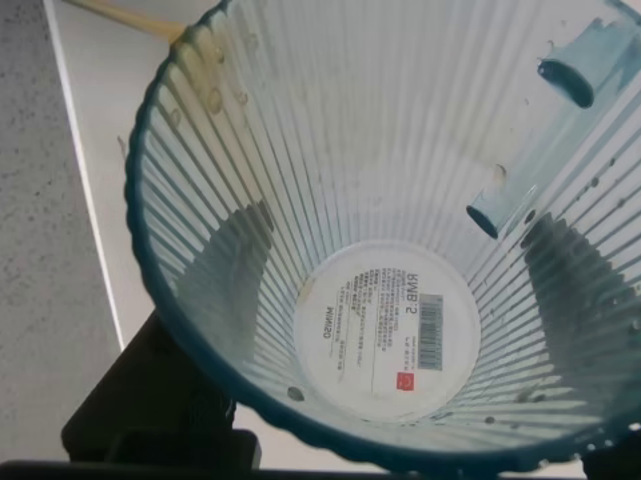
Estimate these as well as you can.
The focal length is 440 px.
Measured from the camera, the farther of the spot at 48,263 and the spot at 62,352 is the spot at 62,352.
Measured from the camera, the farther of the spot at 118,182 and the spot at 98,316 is the spot at 98,316.
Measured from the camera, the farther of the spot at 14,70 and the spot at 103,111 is the spot at 103,111.
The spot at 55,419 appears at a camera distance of 0.464 m.
